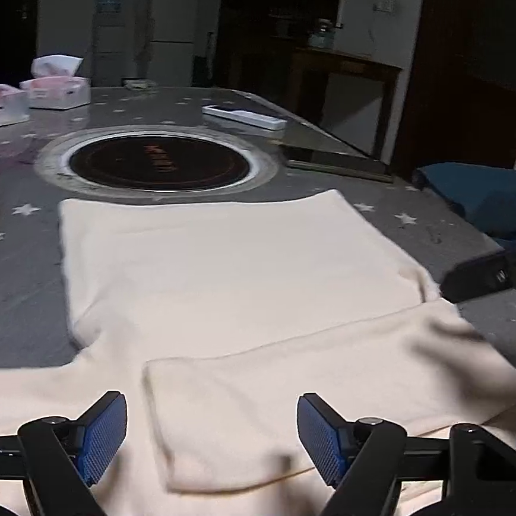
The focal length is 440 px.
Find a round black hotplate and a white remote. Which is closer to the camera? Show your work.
Round black hotplate: at (152, 161), depth ≈ 54.8 cm
White remote: at (241, 116), depth ≈ 75.1 cm
Compare the depths: 54.8 < 75.1
Closer: round black hotplate
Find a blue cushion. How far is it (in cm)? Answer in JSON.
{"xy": [506, 202], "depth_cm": 116.7}
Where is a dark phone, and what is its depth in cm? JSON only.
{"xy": [307, 159], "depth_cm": 57.4}
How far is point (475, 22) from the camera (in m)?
1.737
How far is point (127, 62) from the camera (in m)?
4.277
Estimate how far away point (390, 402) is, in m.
0.224
